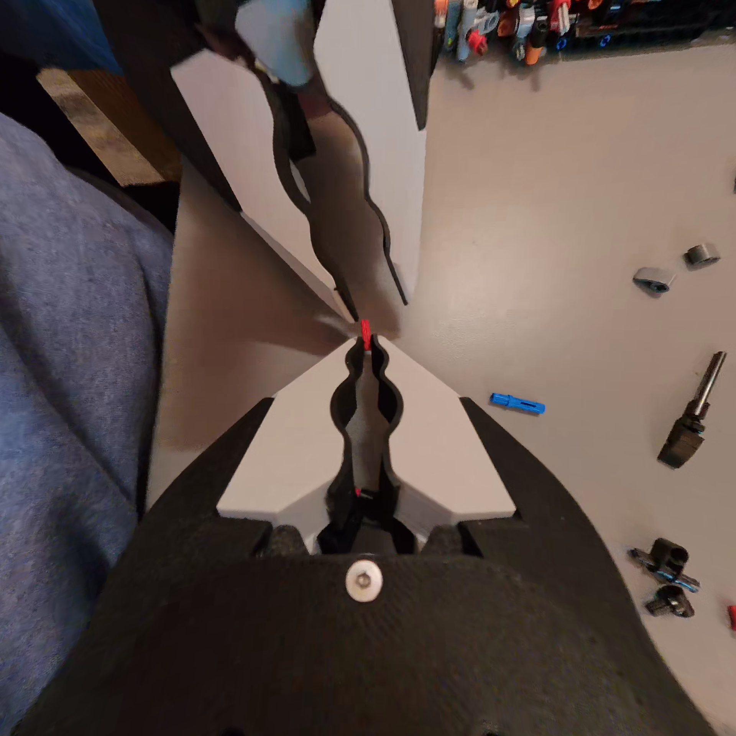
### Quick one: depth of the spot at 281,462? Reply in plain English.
74 mm.

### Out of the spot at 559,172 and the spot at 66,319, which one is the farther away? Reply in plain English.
It's the spot at 559,172.

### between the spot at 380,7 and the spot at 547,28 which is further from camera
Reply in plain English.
The spot at 547,28, I'd say.

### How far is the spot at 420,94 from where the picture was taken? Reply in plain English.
Somewhere near 98 mm.

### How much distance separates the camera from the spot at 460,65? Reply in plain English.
Its depth is about 195 mm.

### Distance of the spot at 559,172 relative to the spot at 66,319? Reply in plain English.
About 259 mm apart.

